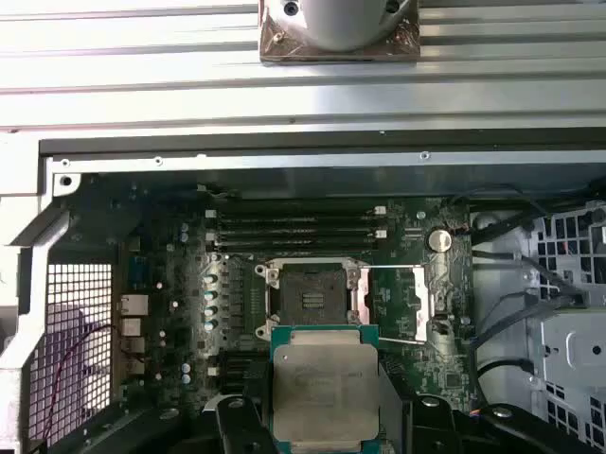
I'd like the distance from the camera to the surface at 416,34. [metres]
Approximately 0.363 m

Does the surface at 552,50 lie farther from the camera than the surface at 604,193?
Yep

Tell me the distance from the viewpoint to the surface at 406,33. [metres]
Approximately 0.363 m

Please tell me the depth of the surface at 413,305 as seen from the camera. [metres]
Approximately 0.332 m

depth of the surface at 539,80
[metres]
Approximately 0.361 m

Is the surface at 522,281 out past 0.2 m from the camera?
Yep

